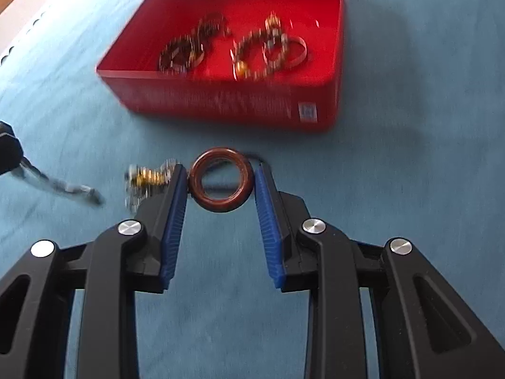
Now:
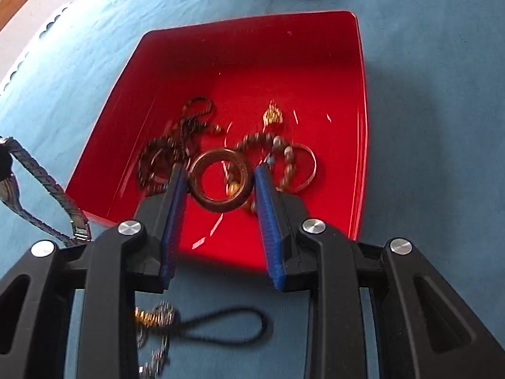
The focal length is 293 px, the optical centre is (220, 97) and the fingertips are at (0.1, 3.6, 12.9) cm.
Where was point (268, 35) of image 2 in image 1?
out of view
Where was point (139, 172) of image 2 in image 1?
[159, 64]
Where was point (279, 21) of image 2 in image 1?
out of view
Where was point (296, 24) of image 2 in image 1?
out of view
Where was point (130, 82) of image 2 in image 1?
[156, 1]
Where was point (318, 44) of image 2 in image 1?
out of view
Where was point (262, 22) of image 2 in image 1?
out of view
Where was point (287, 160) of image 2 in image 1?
[283, 43]
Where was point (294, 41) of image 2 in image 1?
out of view
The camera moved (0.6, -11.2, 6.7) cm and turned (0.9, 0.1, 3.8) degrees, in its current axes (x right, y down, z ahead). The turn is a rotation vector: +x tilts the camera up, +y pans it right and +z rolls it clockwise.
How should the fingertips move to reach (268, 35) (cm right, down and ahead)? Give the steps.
In image 1: out of view, so can't triangulate
Estimated depth ≈ 30.6 cm
Right of the camera ≈ 5.2 cm
Down from the camera ≈ -6.6 cm
Offset = (right, down, depth) − fingertips = (5.2, -6.6, 30.6) − (0.1, 3.6, 12.9) = (5.1, -10.2, 17.7) cm
Between the fingers? no
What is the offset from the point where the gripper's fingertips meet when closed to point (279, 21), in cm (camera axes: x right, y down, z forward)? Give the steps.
In image 1: out of view, so can't triangulate
Estimated depth ≈ 28.6 cm
Right of the camera ≈ 6.0 cm
Down from the camera ≈ -7.7 cm
Offset = (right, down, depth) − fingertips = (6.0, -7.7, 28.6) − (0.1, 3.6, 12.9) = (5.9, -11.3, 15.7) cm
Between the fingers? no
